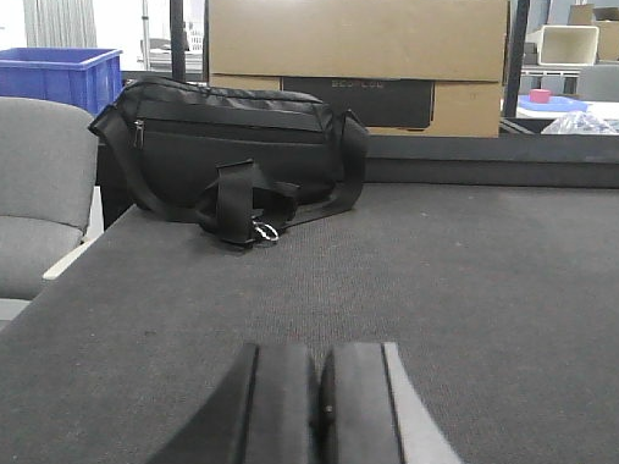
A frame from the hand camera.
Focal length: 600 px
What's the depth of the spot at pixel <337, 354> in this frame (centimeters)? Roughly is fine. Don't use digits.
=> ten centimetres
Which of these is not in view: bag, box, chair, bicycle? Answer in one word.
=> Bicycle
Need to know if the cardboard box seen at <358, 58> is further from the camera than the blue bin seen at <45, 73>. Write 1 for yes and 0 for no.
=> 0
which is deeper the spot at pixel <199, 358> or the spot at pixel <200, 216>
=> the spot at pixel <200, 216>
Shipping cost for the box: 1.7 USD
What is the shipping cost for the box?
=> The shipping cost for the box is 1.7 USD.
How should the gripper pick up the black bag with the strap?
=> Grasp it firmly by its strap or a fold of its fabric, and lift slowly so the loose strap doesn't snag.
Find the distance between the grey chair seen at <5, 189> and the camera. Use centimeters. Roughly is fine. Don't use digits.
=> one hundred seventeen centimetres
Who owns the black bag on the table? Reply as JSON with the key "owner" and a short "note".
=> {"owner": null, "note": "The photo doesn't show who owns the bag."}
